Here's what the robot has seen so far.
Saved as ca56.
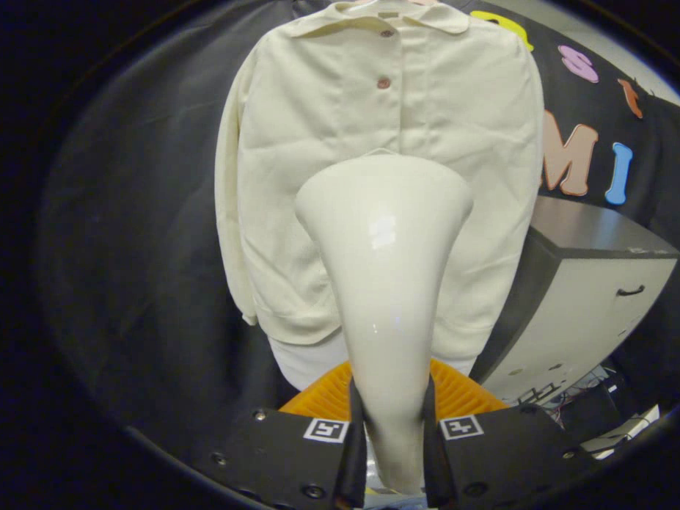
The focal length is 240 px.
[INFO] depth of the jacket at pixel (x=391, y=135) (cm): 21.0
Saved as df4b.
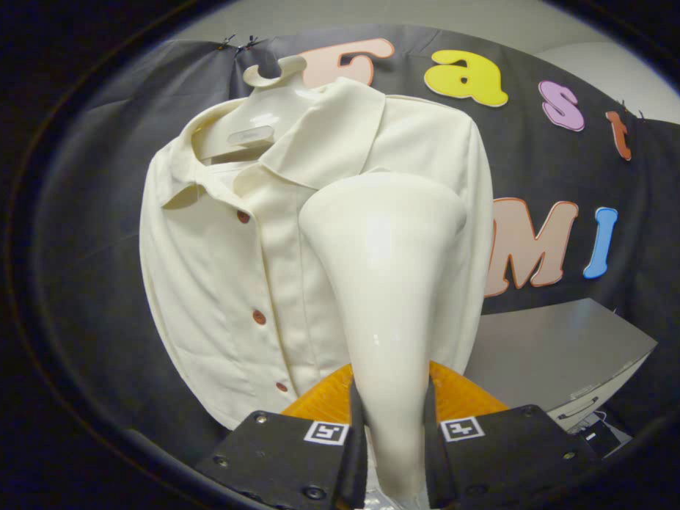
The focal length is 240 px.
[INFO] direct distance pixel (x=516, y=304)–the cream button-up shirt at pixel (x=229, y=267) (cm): 75.2
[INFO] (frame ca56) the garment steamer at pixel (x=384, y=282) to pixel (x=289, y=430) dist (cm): 7.4
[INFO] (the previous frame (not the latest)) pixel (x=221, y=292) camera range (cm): 47.6
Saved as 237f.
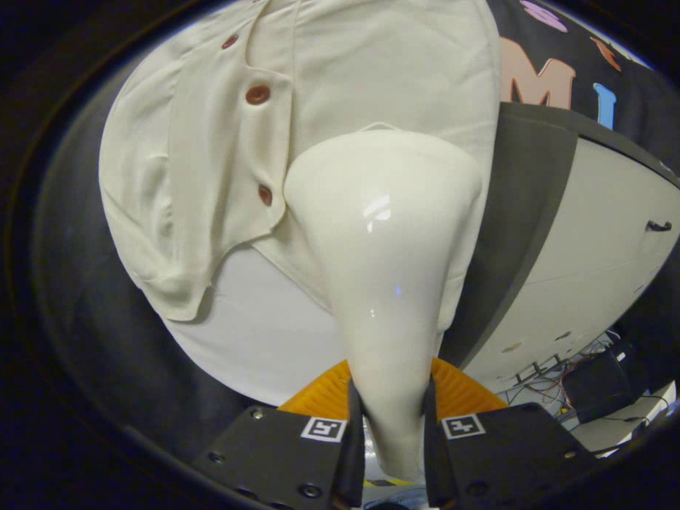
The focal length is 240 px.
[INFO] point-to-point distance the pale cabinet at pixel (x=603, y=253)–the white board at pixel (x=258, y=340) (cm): 39.0
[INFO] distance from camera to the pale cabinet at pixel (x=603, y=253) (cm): 13.5
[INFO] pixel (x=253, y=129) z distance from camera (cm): 13.0
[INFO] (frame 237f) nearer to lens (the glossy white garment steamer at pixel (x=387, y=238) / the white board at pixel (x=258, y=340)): glossy white garment steamer
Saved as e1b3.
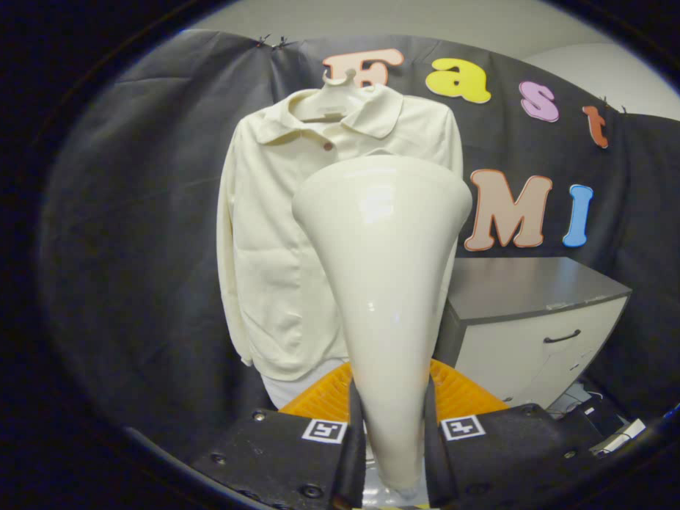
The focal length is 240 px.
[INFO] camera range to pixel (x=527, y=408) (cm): 4.9
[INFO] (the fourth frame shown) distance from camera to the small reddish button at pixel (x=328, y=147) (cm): 33.4
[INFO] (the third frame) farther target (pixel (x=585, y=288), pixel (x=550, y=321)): pixel (x=550, y=321)
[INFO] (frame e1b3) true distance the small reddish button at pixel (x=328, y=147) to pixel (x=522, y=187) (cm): 70.2
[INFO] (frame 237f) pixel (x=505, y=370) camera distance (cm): 36.8
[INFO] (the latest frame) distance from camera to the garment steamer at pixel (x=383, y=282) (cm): 10.1
